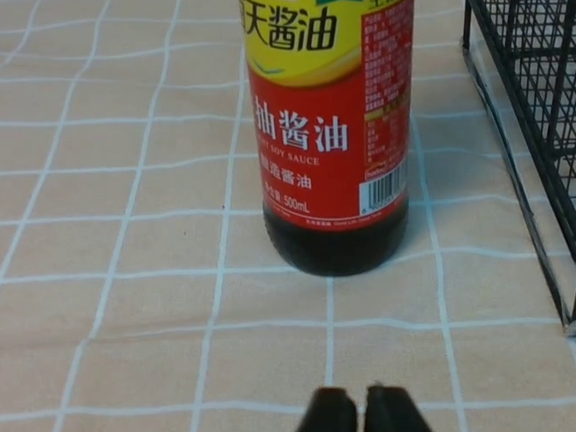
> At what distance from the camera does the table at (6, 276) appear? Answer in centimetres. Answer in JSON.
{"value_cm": 34.9}
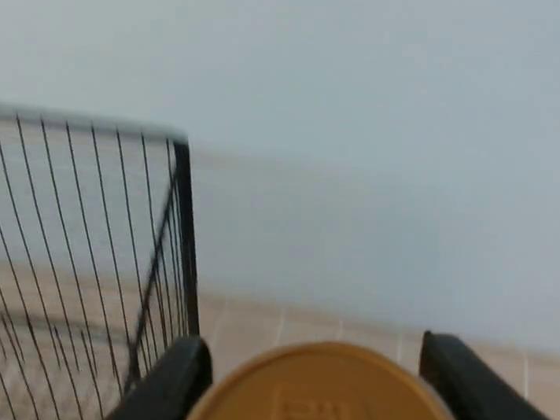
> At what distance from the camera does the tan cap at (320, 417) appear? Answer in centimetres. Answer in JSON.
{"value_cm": 7.9}
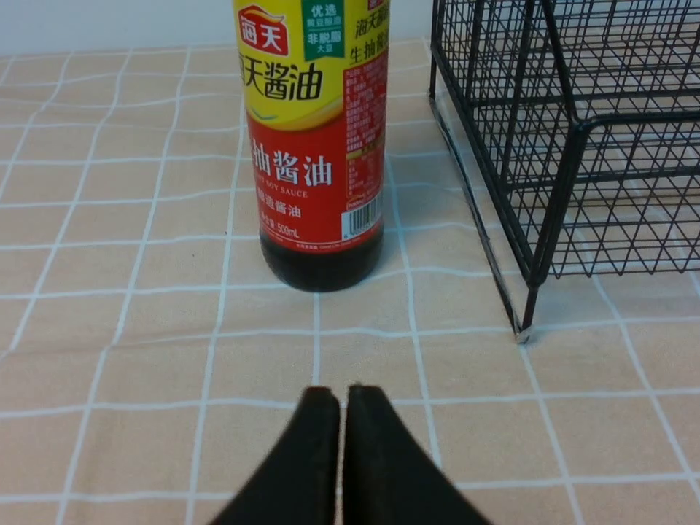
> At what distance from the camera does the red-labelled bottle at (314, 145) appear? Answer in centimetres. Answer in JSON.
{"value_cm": 27.5}
